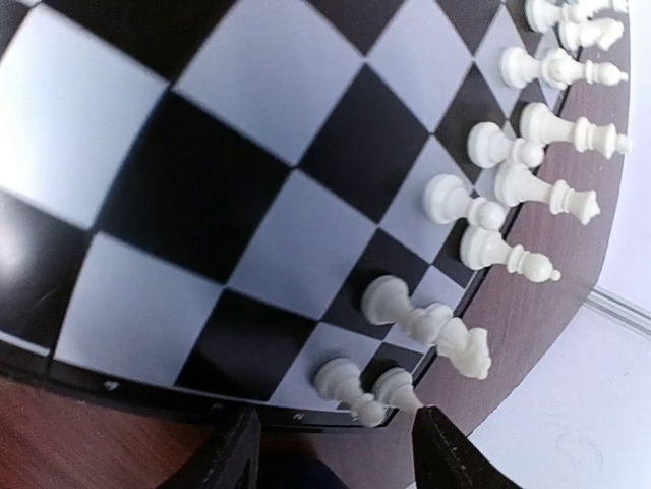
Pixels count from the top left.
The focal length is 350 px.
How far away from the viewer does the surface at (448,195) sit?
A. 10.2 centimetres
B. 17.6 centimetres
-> A.
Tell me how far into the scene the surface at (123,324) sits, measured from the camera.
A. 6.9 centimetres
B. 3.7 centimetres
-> A.
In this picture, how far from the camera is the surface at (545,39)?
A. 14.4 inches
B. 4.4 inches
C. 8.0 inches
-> B.
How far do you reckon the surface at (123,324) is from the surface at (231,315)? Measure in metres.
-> 0.027 metres
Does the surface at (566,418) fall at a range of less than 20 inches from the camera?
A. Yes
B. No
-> A.
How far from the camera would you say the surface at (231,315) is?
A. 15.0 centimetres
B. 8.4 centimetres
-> B.
